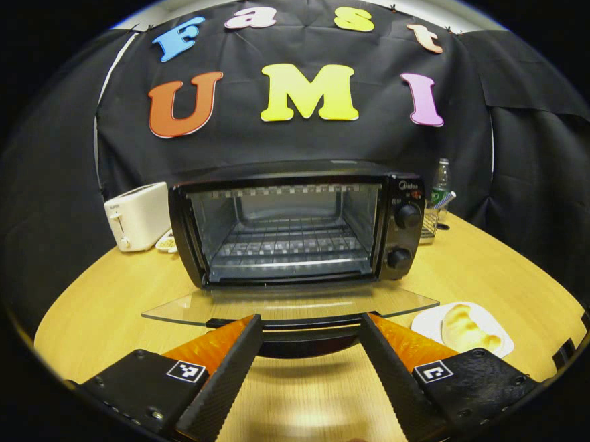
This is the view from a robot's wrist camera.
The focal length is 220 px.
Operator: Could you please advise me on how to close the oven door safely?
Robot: Please lift the door gently by its front edge and swing it up until it shuts, avoiding any hot surfaces.
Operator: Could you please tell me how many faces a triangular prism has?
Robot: A triangular prism has five faces.
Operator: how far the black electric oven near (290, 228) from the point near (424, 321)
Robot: The 3D distance between the black electric oven near (290, 228) and the point near (424, 321) comes to 30.6 cm.
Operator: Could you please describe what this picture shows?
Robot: A two-fingered gripper faces a black toaster oven with its glass door open on a wooden table, with a white toaster, a plate of bread and a bottle nearby, and colourful letters on a black curtain behind.
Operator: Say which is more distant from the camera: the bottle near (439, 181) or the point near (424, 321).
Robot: As for the bottle near (439, 181) and the point near (424, 321), the farther away is the bottle.
